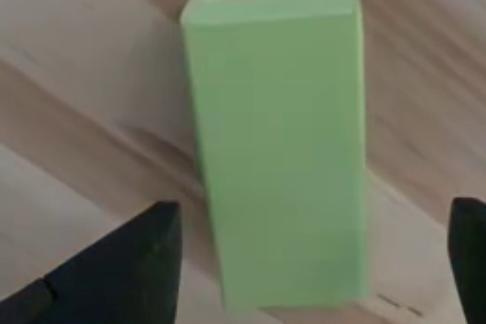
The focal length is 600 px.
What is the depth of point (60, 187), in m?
0.129
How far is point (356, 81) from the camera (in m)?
0.103
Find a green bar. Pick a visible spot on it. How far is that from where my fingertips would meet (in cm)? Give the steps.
Where the fingertips would meet: at (323, 224), depth: about 10.9 cm
Green bar: at (276, 148), depth: about 10.9 cm
Ahead = object depth - fingertip depth = 10.9 - 10.9 = 0.0 cm
Right of the fingertips: about -0.8 cm
Down from the fingertips: about -1.4 cm
Straight-line distance = sqrt(ahead^2 + right^2 + down^2) = sqrt(0.0^2 + (-0.8)^2 + (-1.4)^2) = 1.6 cm
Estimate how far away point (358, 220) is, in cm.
11.4
